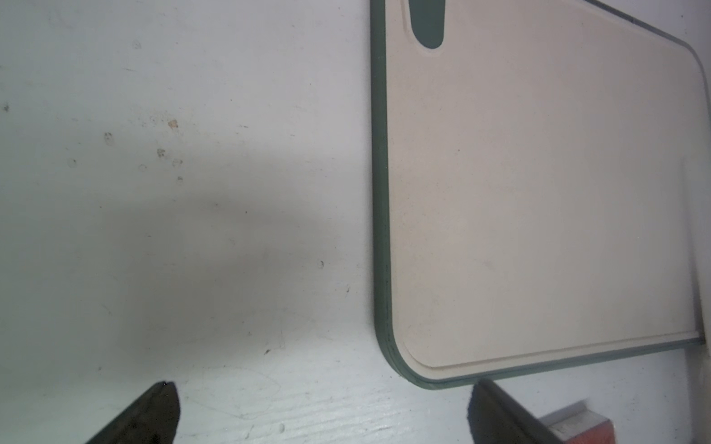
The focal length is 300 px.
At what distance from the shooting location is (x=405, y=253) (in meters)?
0.180

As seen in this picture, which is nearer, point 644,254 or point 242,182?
point 242,182

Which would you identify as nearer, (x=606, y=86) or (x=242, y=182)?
(x=242, y=182)

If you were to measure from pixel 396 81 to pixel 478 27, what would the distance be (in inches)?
3.44

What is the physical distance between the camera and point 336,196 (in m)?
0.169

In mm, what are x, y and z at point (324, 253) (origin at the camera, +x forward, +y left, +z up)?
(163, 17, -16)

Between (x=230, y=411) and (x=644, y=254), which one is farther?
(x=644, y=254)

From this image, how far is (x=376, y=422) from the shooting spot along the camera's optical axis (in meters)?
0.168

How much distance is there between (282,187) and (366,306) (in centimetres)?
7.7

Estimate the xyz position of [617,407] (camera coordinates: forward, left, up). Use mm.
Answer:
(255, -201, -135)

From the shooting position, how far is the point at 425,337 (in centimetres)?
18.1

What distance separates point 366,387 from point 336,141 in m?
0.129

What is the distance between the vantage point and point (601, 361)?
0.244 m

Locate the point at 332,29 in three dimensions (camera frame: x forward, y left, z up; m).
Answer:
(0.177, 0.014, 0.106)

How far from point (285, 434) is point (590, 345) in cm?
23.0

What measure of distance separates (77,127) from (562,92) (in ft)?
1.055

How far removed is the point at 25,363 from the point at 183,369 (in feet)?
0.188

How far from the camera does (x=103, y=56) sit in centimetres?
12.6

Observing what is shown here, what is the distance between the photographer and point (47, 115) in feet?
0.379

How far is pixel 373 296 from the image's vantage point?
17.4cm

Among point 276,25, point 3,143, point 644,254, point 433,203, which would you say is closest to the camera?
point 3,143

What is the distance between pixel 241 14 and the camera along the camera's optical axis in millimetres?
155

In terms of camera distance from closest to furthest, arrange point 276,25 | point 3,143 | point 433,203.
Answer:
point 3,143, point 276,25, point 433,203
